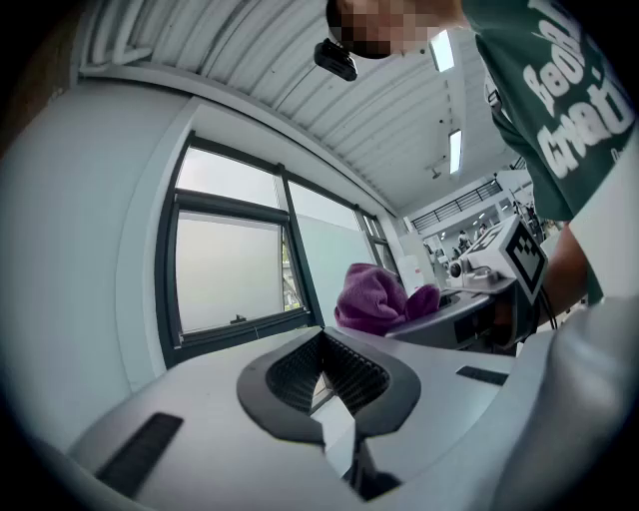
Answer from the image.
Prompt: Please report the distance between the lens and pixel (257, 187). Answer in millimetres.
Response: roughly 1236 millimetres

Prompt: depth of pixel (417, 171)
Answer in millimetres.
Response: roughly 2448 millimetres

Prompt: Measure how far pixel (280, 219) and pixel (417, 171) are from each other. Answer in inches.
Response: roughly 114.4 inches

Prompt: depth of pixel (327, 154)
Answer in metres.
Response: roughly 1.581 metres

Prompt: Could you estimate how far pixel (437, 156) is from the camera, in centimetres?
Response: roughly 207.4 centimetres

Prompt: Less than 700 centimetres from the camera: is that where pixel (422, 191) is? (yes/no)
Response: yes

